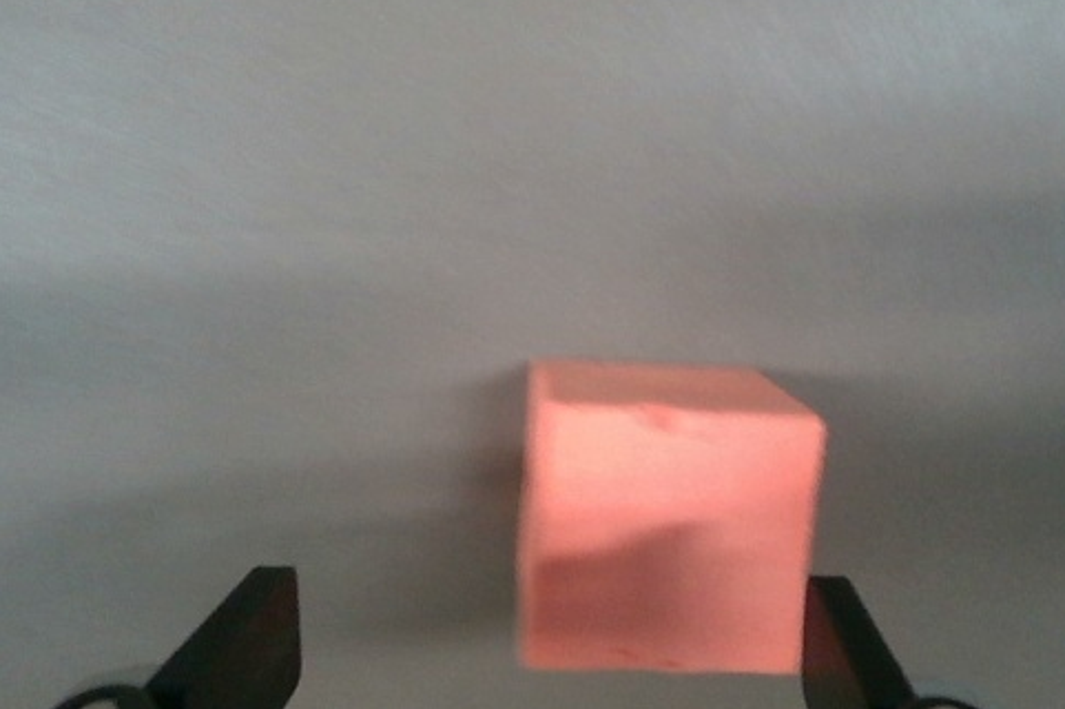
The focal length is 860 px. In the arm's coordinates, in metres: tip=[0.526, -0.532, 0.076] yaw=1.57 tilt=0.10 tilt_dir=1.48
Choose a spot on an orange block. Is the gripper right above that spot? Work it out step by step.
Orange block: pixel (667, 519)
Spot straight below the gripper: (549, 580)
Error right in the picture ~ 0.025 m
Error up in the picture ~ 0.012 m
Picture right, in the arm's axes = (cos(yaw), sin(yaw)) = (cos(1.57), sin(1.57)) = (0.001, 1.000)
Picture up, in the arm's axes = (-sin(yaw), cos(yaw)) = (-1.000, 0.001)
Move = error right * picture right + error up * picture up = 0.025 * (0.001, 1.000) + 0.012 * (-1.000, 0.001) = (-0.012, 0.025) m
Goal = tip + move = (0.526, -0.532) + (-0.012, 0.025) = (0.514, -0.507) m
Distance to move = sqrt((-0.012)**2 + 0.025**2) = 0.028 m
Lined up (within 0.02 m)? 0.028 >= 0.02, so no
